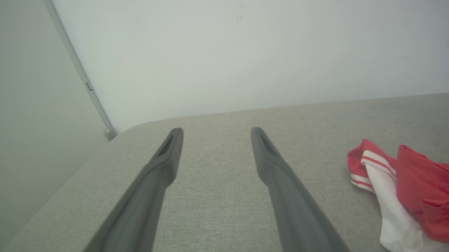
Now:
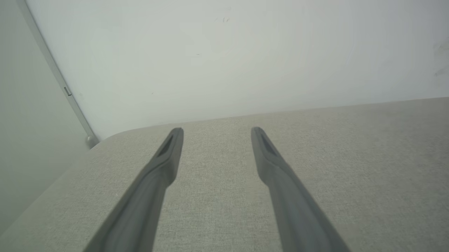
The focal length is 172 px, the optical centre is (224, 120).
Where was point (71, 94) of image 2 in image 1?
[92, 89]
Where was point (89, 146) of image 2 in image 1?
[108, 139]
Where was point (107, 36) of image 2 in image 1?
[127, 34]
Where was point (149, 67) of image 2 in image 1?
[165, 64]
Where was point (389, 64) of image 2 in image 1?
[402, 59]
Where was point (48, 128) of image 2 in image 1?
[72, 120]
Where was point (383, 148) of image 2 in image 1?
[391, 137]
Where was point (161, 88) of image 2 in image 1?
[176, 83]
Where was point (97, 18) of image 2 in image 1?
[117, 17]
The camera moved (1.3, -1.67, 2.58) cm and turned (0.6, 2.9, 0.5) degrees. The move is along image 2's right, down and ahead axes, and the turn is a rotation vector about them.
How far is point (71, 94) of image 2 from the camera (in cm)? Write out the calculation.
Match in image 1: (92, 89)
Lens distortion: too large to triangulate
Depth by eye ≈ 70.2 cm
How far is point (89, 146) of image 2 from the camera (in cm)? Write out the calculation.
Match in image 1: (108, 139)
Lens distortion: small
Corrected for the turn = (108, 139) rotated by (-0.6, -2.9, -0.5) degrees = (95, 143)
Disparity in x = 95 − 89 = 6 px, too small to triangulate
Depth by eye ≈ 77.3 cm
